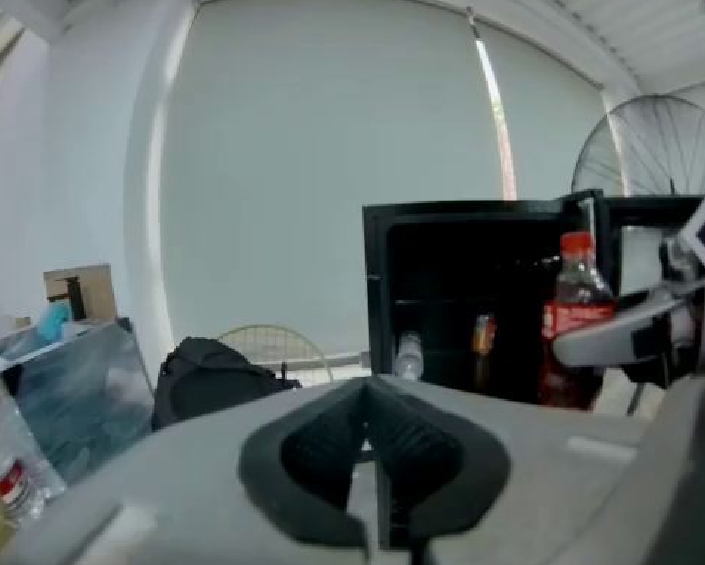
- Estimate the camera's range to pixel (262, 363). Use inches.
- It's about 36.1 inches away.
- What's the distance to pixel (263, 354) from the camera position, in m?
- It's about 0.913 meters away.
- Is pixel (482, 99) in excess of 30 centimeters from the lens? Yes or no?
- Yes
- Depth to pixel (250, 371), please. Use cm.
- Depth: 60.9 centimeters.
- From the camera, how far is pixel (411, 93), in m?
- About 0.790 meters.
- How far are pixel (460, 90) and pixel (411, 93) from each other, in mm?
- Best guess: 273 millimeters.
